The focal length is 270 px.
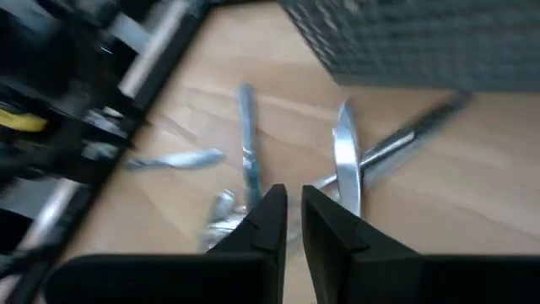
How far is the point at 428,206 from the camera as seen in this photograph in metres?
0.191

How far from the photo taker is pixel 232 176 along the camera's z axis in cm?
31.7

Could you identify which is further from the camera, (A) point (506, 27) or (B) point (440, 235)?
(B) point (440, 235)

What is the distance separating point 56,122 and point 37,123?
0.49 inches

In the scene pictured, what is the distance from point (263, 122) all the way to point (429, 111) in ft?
0.565

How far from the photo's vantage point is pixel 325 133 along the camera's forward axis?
0.878ft

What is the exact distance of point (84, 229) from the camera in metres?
0.476

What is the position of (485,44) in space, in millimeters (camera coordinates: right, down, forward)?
(126, -61, 158)

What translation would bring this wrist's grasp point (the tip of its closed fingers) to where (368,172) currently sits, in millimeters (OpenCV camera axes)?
(71, 0, 116)

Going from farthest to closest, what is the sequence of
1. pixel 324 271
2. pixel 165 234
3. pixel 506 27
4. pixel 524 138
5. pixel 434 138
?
pixel 165 234, pixel 434 138, pixel 524 138, pixel 506 27, pixel 324 271

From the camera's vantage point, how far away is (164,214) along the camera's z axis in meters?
0.363

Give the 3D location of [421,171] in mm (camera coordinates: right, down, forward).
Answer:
(113, 16, 203)

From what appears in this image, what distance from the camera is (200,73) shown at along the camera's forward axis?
47.3 cm

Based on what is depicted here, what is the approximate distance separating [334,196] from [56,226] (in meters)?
0.495

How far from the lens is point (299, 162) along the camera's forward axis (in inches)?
10.66

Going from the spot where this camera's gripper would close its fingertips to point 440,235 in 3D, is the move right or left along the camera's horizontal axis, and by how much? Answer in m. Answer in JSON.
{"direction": "right", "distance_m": 0.102}

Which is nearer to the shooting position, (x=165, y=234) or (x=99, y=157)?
(x=165, y=234)

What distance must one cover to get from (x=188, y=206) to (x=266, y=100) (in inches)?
6.40

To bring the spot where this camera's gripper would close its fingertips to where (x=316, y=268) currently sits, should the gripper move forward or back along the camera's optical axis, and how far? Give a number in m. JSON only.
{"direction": "back", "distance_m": 0.019}

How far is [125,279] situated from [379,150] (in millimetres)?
222

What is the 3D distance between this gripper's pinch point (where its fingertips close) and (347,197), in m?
0.125

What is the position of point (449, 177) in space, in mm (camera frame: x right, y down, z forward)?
(126, 19, 191)

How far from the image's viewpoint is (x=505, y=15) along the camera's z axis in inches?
5.42

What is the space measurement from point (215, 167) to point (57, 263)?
14.26 inches

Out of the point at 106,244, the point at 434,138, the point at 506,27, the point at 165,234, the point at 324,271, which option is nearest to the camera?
the point at 324,271

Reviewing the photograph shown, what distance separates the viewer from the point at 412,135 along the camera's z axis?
0.709ft

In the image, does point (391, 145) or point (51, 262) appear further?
point (51, 262)
